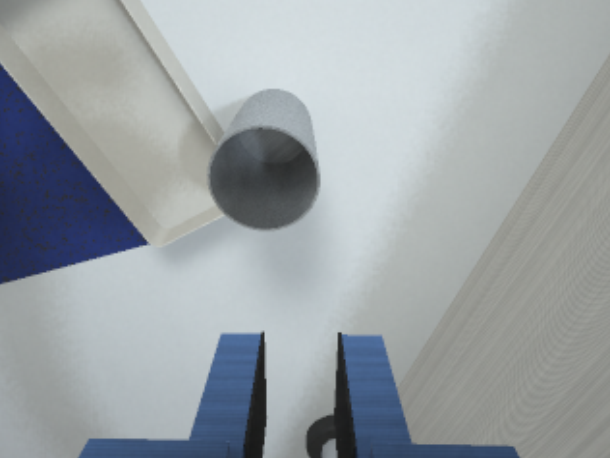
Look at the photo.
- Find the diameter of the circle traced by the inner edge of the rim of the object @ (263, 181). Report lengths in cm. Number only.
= 6.6
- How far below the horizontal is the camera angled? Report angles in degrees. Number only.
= 61
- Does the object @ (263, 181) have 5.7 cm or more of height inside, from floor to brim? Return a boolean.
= True
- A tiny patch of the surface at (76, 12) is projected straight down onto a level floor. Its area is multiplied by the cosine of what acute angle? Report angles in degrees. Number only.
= 0
